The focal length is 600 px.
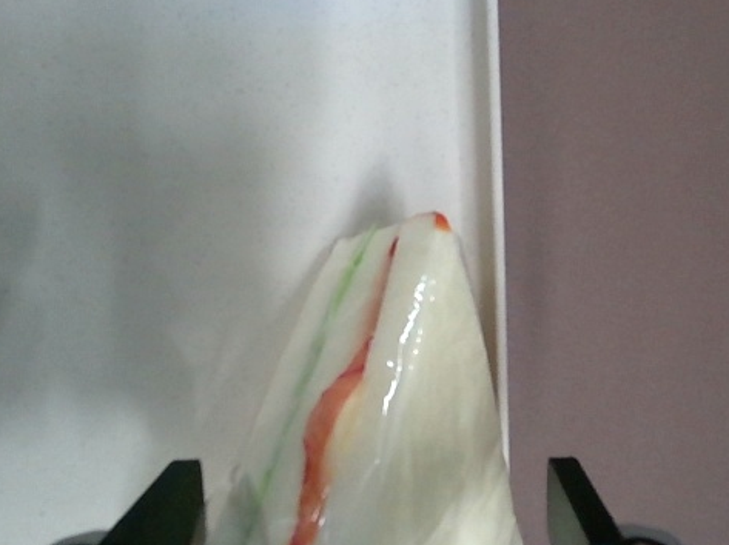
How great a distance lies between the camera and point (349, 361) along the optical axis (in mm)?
153

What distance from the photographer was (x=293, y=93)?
0.175m

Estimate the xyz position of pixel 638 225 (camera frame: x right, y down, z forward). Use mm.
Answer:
(97, -17, 202)

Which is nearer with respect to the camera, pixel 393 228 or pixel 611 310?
pixel 393 228

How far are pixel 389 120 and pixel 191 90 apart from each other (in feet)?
0.187

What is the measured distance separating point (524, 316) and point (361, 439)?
0.081 meters

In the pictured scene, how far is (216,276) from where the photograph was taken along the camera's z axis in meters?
0.178

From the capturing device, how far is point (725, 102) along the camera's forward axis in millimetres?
201

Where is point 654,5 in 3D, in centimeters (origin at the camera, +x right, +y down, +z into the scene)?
(9.8, -9.1, 19.1)

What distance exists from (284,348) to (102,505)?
0.070 meters

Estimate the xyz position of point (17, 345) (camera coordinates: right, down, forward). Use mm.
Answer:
(-95, 20, 172)

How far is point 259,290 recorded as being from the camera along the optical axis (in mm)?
181

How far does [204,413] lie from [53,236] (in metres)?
0.066

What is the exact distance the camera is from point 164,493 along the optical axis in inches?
4.94

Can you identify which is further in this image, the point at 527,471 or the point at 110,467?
the point at 527,471

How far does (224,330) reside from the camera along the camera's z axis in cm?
18.1

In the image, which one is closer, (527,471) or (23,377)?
(23,377)

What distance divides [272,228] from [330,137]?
3.2 centimetres

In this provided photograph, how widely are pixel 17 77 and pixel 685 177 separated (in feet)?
0.690

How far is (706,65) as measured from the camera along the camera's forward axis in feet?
0.648

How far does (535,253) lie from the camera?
7.73 inches
